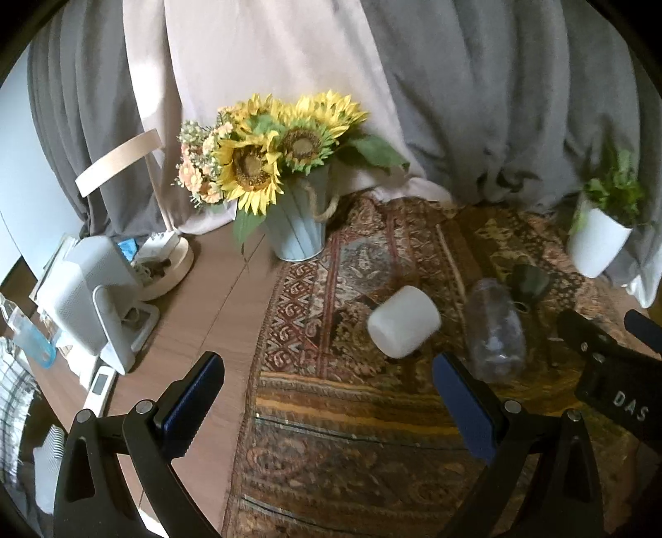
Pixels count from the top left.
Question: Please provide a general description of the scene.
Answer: Robotic grippers with dark jaws extend over a surface partly covered by an ornate patterned rug, on which a white cylindrical object and a clear container are lying. A bucket of flowers stands near the back, with a ring-shaped lamp and other pale items to the left and a potted plant to the right. Grey and pale curtains hang behind everything.

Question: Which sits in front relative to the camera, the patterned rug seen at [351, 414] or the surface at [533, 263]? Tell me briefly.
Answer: Looks like the patterned rug seen at [351, 414].

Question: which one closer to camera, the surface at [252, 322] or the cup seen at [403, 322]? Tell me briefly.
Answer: The cup seen at [403, 322], by the look of it.

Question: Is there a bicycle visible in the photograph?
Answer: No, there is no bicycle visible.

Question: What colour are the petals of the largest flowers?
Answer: Yellow

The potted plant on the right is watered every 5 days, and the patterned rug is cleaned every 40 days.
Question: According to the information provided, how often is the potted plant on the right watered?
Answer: Every 5 days

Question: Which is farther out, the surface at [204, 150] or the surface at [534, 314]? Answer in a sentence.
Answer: It's the surface at [534, 314].

